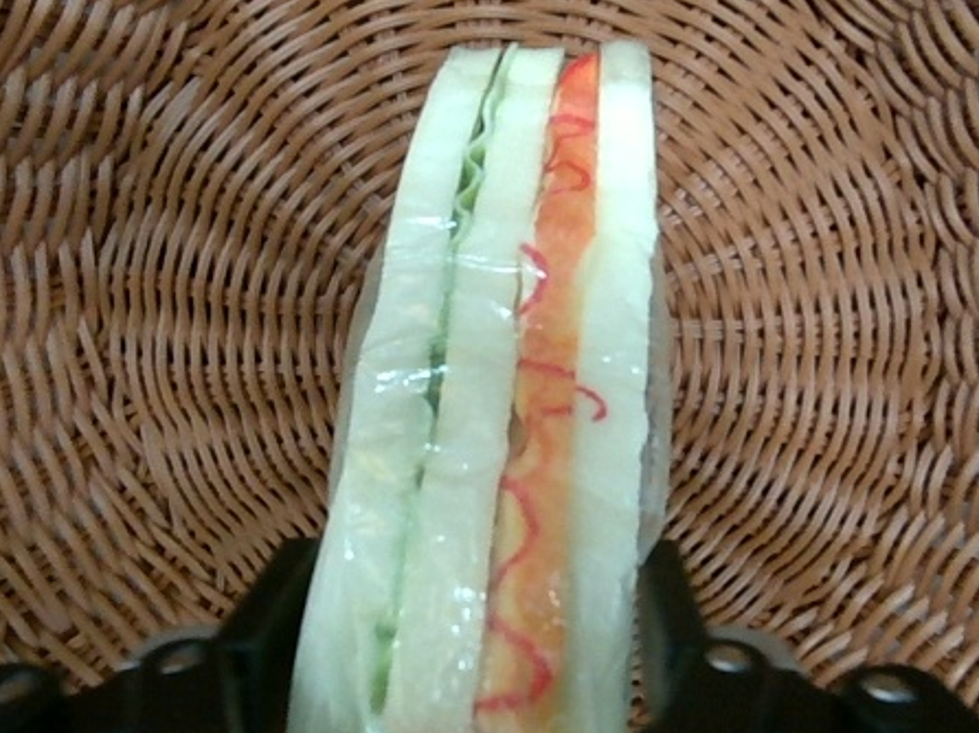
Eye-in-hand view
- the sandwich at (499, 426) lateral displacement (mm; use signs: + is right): 4
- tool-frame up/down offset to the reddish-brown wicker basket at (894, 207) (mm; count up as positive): 68
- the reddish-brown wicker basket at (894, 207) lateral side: right
